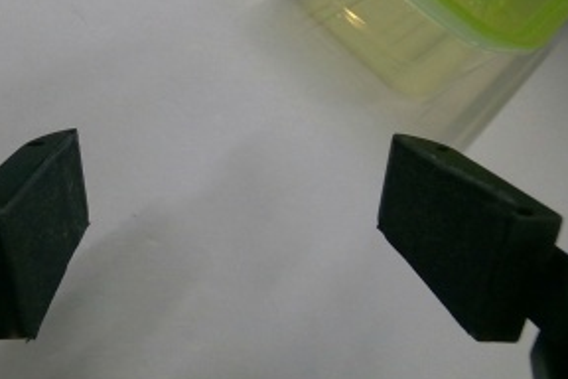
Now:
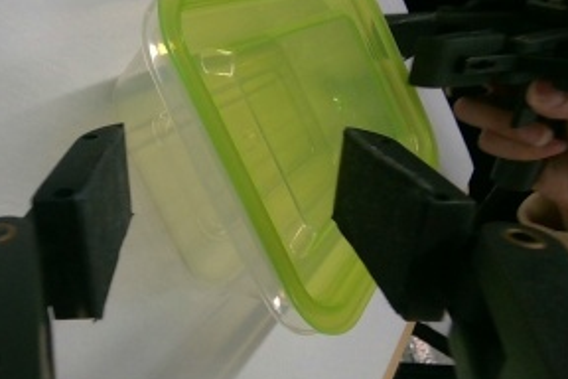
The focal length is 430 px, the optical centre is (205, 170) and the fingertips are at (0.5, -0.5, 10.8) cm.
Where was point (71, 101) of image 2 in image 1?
[260, 8]
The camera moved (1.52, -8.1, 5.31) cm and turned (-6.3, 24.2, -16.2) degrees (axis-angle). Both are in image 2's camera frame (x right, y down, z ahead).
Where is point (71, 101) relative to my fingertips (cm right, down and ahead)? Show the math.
Same point in image 1: (260, 8)
Lens distortion: small
With the camera's turn undone = (260, 8) rotated by (6.3, -24.2, 16.2) degrees = (129, -54)
Parallax in y = -54 - 101 = -155 px
Pixels from centre = -54 - 170 = -224 px
Depth = (focal length * move down - pixels from centre * move ahead) / parallax = (430 * (-8.1) - (-224) * 5.31) / (-155) = (-3483 - (-1189.44)) / (-155) = -2293.56 / (-155) = 14.8 cm
Right of the camera = (x - centre x) * depth / focal length = (71 - 205) * 14.8 / 430 = -4.6 cm
Down from the camera = (y - centre y) * depth / focal length = (101 - 170) * 14.8 / 430 = -2.4 cm
From the fingertips = (right, down, depth) - fingertips = (-4.6, -2.4, 14.8) - (0.5, -0.5, 10.8) = (-5.1, -1.9, 4.0) cm
Between the fingers? no
